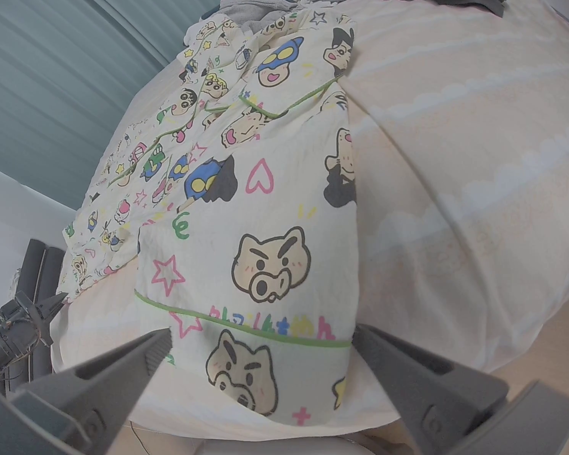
Tell me the distance between the camera and the point at (396, 292). Use millimetres. -> 82 millimetres
The point at (339, 80) or the point at (196, 283), farther from camera? -> the point at (339, 80)
The point at (291, 255) is less than 200 millimetres from camera, true? -> yes
I'm trying to figure out how much farther back the point at (108, 236) is than the point at (418, 323). Any idea (millimetres)? -> 134 millimetres
Please determine how far apart the point at (396, 292) and the point at (196, 283) are. Use millimetres. -> 113 millimetres
From the camera, how far is the point at (83, 288) (millimetres)? -> 188 millimetres
